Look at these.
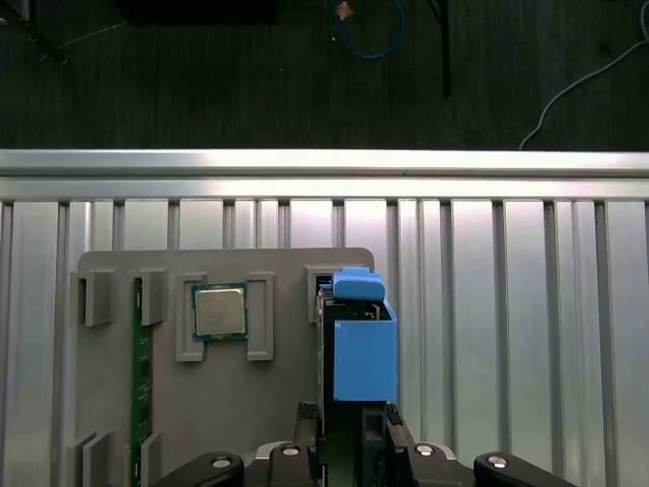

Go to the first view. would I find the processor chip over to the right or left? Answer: left
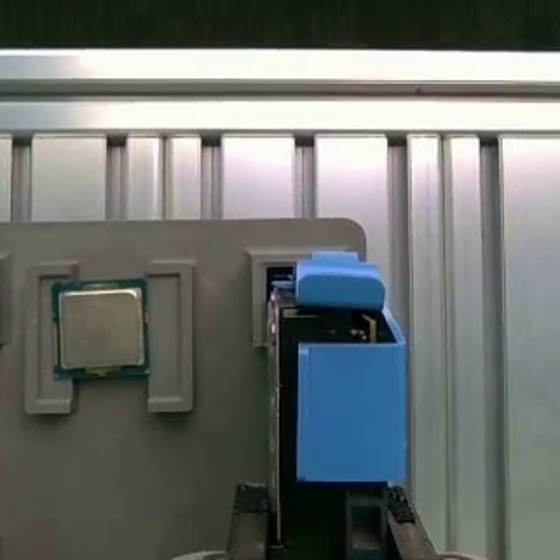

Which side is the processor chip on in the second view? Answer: left
